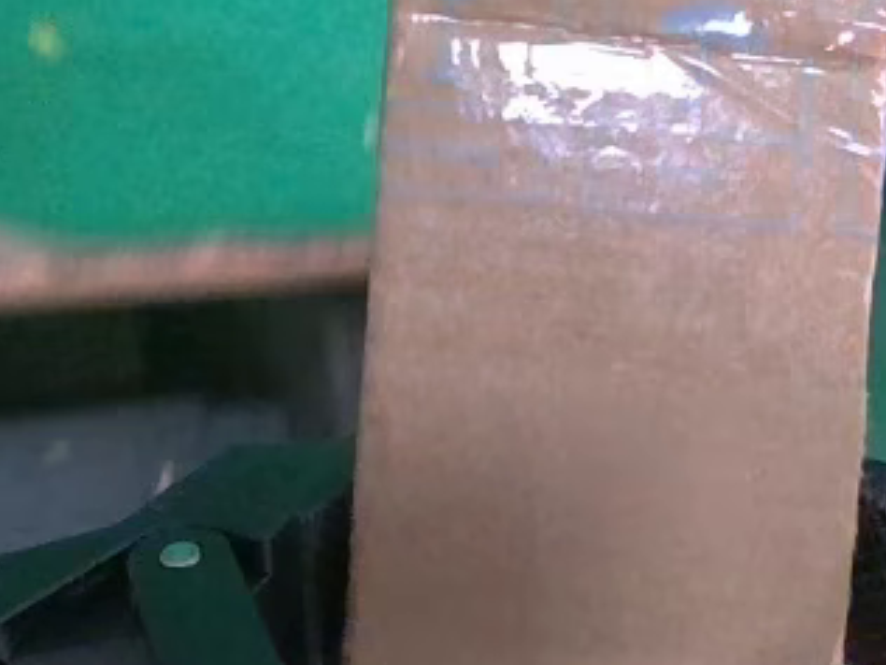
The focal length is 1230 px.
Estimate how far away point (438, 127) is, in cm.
11.9
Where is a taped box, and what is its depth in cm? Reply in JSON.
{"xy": [629, 296], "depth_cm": 12.2}
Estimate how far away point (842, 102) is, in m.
0.121
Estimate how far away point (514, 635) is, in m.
0.125
